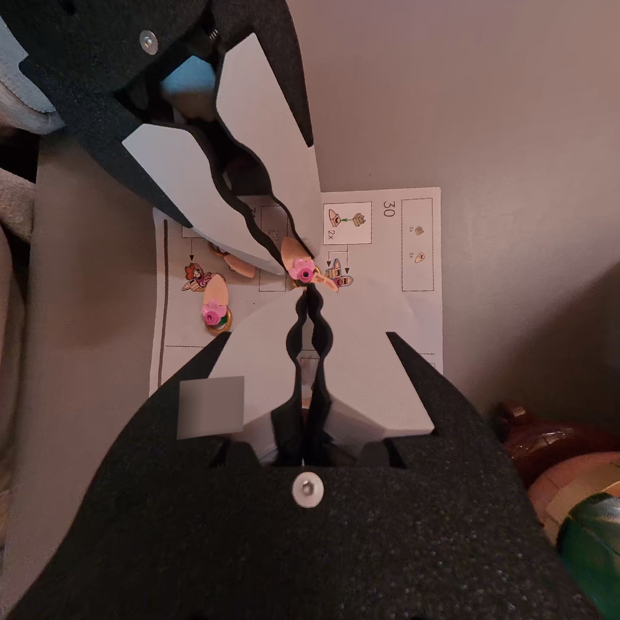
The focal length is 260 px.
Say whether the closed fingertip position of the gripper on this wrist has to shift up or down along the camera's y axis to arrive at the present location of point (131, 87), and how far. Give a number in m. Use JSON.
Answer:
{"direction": "up", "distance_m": 0.073}

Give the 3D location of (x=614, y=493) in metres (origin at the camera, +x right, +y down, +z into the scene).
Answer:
(0.088, 0.053, 0.076)

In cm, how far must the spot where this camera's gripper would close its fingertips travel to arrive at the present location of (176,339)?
9.2

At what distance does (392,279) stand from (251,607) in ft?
0.47

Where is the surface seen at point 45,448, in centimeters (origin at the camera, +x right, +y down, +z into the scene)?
(-17.5, 9.2, 17.2)

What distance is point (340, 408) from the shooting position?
0.07 metres

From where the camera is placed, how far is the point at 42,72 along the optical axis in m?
0.09

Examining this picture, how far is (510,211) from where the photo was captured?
14.7cm

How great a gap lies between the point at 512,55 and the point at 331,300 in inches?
7.41

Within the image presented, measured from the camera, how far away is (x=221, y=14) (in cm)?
8.9

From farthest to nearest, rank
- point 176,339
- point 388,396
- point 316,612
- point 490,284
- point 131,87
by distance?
point 176,339, point 490,284, point 131,87, point 388,396, point 316,612

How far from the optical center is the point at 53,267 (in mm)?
184

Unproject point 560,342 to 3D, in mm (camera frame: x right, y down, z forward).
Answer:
(132, 17, 137)

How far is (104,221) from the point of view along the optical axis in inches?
7.17

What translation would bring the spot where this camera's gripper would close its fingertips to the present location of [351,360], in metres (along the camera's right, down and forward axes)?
(0.015, 0.027, -0.060)

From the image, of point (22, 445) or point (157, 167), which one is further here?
point (22, 445)

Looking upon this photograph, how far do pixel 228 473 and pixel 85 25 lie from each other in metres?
0.14

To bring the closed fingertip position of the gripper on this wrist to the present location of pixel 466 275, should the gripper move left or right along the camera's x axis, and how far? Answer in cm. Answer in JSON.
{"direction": "right", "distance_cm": 9.0}

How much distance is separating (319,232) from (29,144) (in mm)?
246

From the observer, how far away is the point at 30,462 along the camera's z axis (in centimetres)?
17.3

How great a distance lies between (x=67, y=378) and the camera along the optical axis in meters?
0.17

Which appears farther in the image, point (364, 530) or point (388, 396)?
point (388, 396)

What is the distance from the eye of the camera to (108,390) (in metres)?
0.17

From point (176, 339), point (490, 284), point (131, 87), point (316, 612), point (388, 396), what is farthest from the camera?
point (176, 339)

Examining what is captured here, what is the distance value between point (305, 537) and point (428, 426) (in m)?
0.04

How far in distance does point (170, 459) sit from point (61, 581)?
21mm

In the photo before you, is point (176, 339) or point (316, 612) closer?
point (316, 612)
